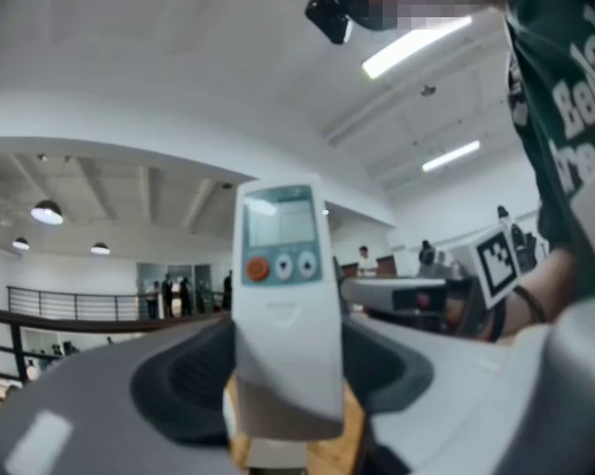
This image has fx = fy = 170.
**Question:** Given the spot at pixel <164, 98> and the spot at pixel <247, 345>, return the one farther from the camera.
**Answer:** The spot at pixel <164, 98>

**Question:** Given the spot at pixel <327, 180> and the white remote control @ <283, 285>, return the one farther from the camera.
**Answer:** The spot at pixel <327, 180>

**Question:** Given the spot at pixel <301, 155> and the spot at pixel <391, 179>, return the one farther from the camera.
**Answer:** The spot at pixel <391, 179>

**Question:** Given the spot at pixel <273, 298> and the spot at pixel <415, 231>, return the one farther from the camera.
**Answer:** The spot at pixel <415, 231>

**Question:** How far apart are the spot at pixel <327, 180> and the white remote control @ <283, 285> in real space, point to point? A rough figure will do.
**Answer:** 8 ft

